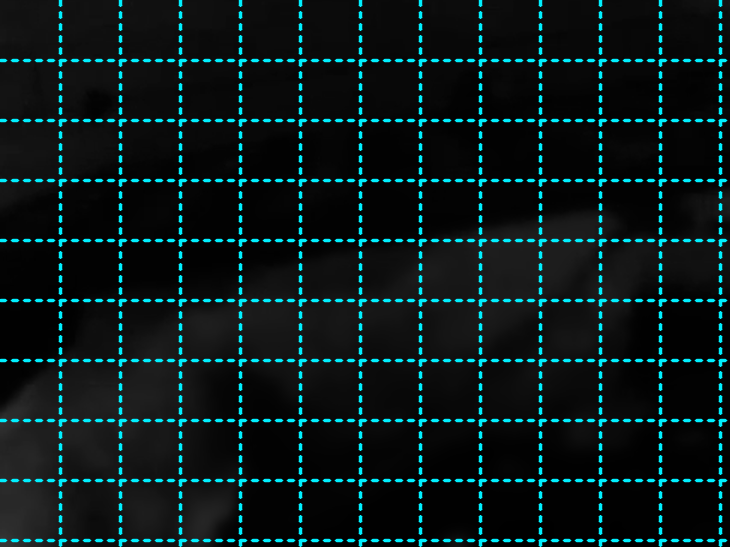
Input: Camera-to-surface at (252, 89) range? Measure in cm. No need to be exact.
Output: 24
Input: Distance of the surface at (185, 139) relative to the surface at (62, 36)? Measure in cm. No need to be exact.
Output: 3
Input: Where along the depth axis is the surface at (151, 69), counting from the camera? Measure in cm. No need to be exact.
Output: 24
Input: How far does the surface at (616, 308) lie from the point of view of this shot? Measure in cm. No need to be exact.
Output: 16
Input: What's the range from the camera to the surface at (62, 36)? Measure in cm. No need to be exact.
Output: 24
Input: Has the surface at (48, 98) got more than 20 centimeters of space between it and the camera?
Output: Yes.
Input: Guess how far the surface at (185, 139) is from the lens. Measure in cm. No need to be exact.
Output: 24
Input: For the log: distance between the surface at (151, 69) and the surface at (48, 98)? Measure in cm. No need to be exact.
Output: 2
